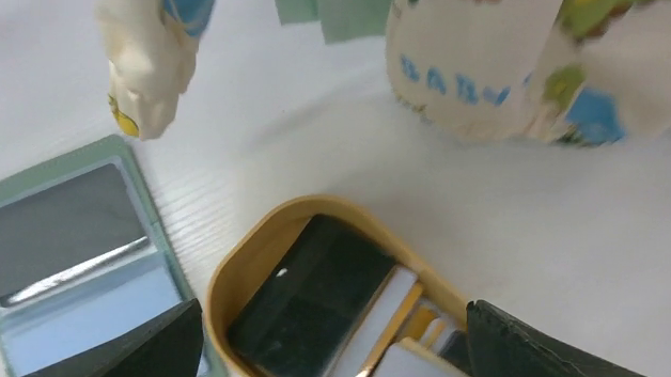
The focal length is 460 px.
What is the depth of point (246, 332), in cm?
23.8
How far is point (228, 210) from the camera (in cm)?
27.6
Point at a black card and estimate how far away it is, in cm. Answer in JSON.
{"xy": [294, 325], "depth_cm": 24.0}
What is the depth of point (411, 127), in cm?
29.7
